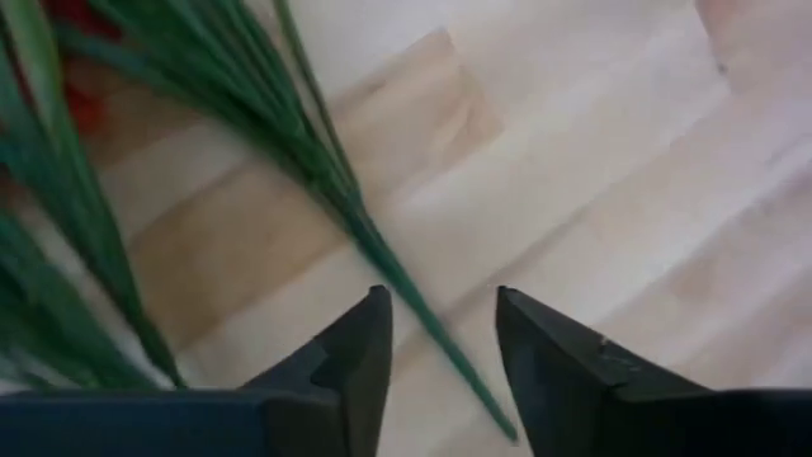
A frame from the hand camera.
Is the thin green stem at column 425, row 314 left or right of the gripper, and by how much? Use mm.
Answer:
4 millimetres left
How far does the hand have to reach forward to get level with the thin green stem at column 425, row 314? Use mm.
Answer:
41 millimetres
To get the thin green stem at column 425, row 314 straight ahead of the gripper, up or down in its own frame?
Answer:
down
